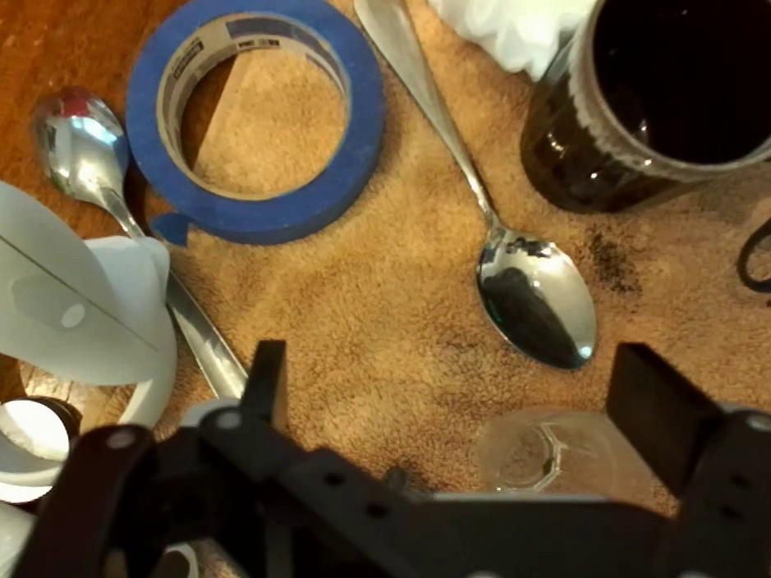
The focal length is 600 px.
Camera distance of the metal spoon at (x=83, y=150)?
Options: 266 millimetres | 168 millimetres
266 millimetres
